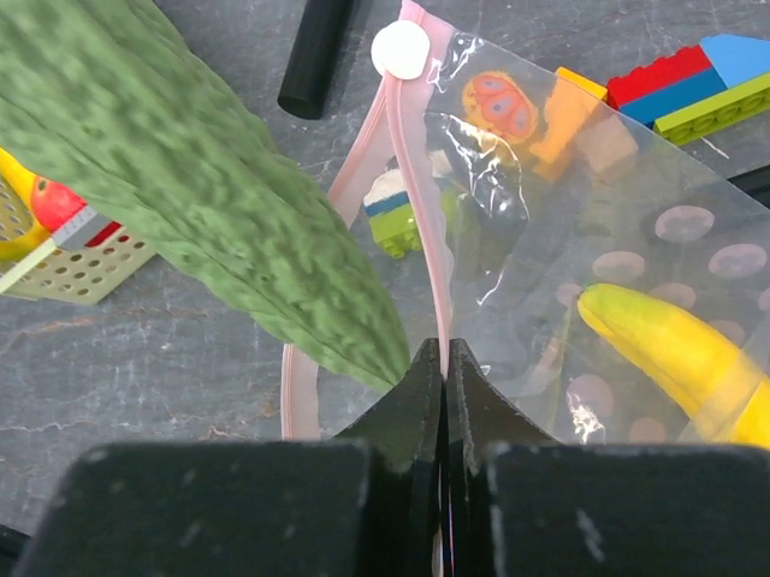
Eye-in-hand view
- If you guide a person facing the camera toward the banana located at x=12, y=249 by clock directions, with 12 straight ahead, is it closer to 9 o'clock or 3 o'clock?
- 3 o'clock
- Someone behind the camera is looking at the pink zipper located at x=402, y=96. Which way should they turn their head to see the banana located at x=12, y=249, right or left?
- Left
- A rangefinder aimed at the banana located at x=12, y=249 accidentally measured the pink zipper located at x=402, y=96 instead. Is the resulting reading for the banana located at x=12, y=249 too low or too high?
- Too low
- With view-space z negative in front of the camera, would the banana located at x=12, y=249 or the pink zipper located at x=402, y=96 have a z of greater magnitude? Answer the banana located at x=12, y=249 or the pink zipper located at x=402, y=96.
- The banana
